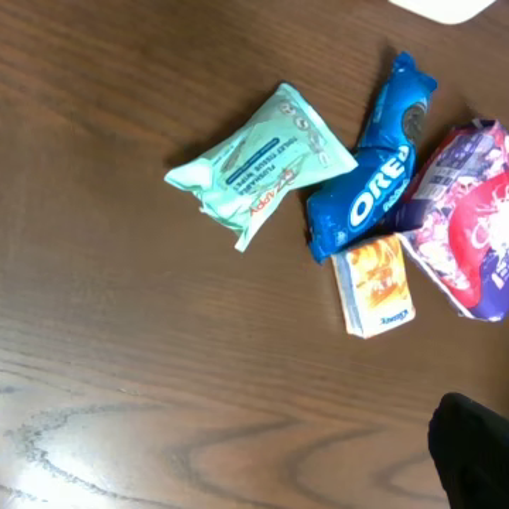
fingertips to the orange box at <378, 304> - 30.0 centimetres
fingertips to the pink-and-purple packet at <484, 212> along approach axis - 26.2 centimetres
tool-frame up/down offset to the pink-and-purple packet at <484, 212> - 5.4 centimetres down
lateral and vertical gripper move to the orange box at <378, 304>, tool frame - 13.3 centimetres to the right and 12.3 centimetres down
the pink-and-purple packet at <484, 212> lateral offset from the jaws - 21.3 centimetres to the right
